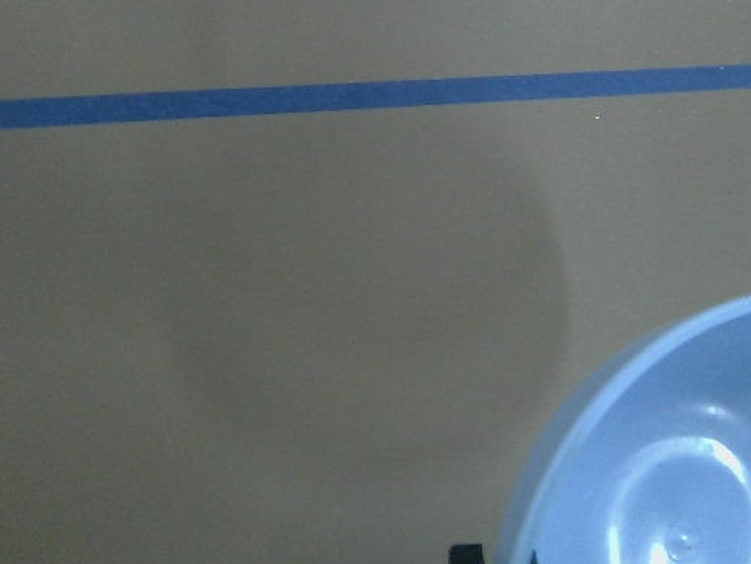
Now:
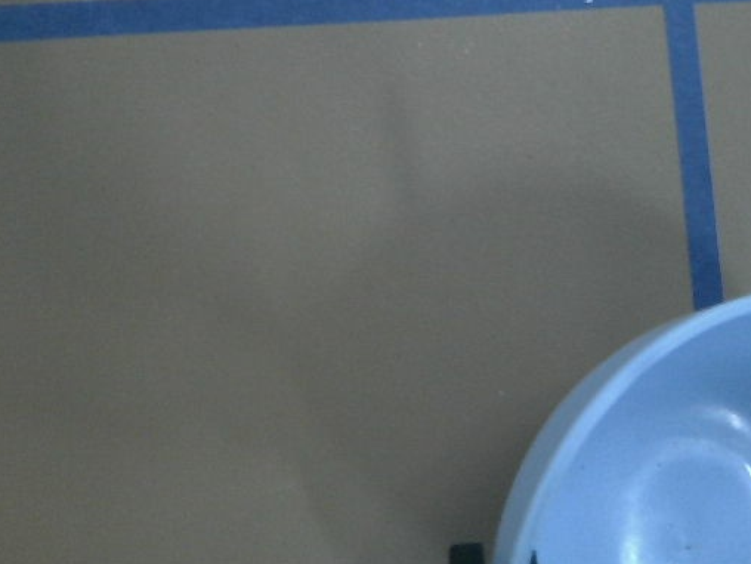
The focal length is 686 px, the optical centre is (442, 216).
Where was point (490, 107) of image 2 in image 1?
[699, 160]
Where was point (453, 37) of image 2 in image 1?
[674, 108]
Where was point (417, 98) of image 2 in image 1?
[649, 153]
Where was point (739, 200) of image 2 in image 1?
out of view
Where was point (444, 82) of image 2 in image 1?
[668, 141]
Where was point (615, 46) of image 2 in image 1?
out of view
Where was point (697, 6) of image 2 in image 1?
out of view
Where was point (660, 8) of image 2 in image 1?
out of view
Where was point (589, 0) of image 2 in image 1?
out of view
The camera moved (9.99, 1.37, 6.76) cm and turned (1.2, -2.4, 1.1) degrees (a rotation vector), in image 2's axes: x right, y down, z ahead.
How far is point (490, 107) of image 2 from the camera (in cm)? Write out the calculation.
Same point in image 1: (699, 160)
Lens distortion: small
Without the rotation = (699, 160) rotated by (-1.2, 2.4, -1.1) degrees = (731, 168)
Parallax in x = 731 − 490 = 241 px
Pixels from centre = 731 − 442 = 289 px
Depth = (focal length × move right − pixels from centre × move ahead) ÷ parallax = (686 × 9.99 − 289 × 6.76) ÷ 241 = (6853.14 − 1953.64) ÷ 241 = 4899.5 ÷ 241 = 20.3 cm
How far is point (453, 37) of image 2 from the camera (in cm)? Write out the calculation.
Same point in image 1: (674, 108)
Lens distortion: small
Without the rotation = (674, 108) rotated by (-1.2, 2.4, -1.1) degrees = (704, 116)
Parallax in x = 704 − 453 = 251 px
Pixels from centre = 704 − 442 = 262 px
Depth = (focal length × move right − pixels from centre × move ahead) ÷ parallax = (686 × 9.99 − 262 × 6.76) ÷ 251 = (6853.14 − 1771.12) ÷ 251 = 5082.02 ÷ 251 = 20.2 cm
